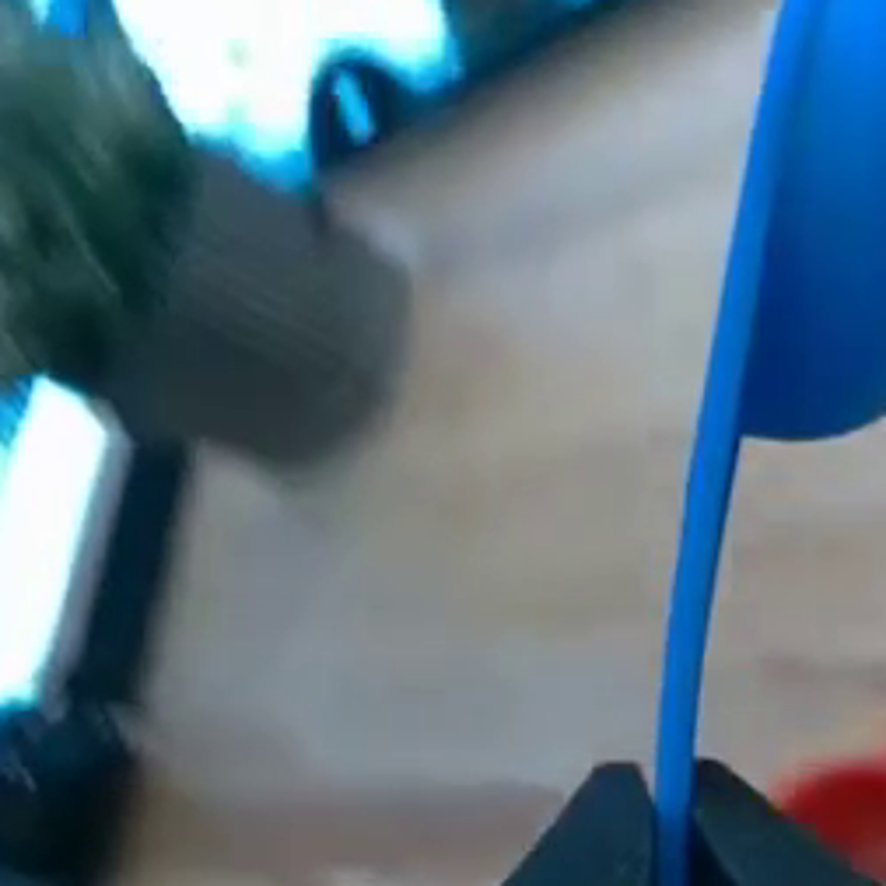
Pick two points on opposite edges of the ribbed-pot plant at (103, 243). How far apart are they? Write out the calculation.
True size ≈ 12.5 cm
Endpoints: (65, 384), (149, 76)
Apparent size = √((149 − 65)² + (384 − 76)²) = 319 px
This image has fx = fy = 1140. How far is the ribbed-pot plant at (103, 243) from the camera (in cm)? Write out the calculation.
Distance = focal length × true size / apparent size = 1140 × 12.5 / 319 = 44.7 cm
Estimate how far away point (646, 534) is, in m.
0.388
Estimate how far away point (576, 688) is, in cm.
39.3
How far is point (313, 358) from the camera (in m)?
0.506
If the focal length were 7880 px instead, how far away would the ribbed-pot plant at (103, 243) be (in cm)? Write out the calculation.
Distance = focal length × true size / apparent size = 7880 × 12.5 / 319 = 308.8 cm
